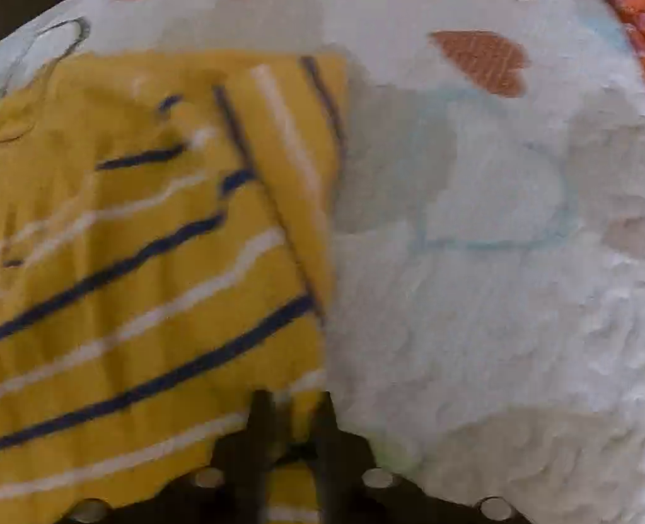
Operator: Distance of the quilt at pixel (515,308) from the lens? Answer in millimetres.
Robot: 142
Operator: Distance of the sweater at pixel (75,308) from the lens? Answer in millimetres.
Robot: 130
Operator: Distance of pixel (261,318) from the lens? Answer in millimetres.
Robot: 130
Operator: Distance of pixel (127,198) from the lens? Answer in millimetres.
Robot: 143
Operator: Distance of pixel (99,305) from the lens? Answer in millimetres.
Robot: 131
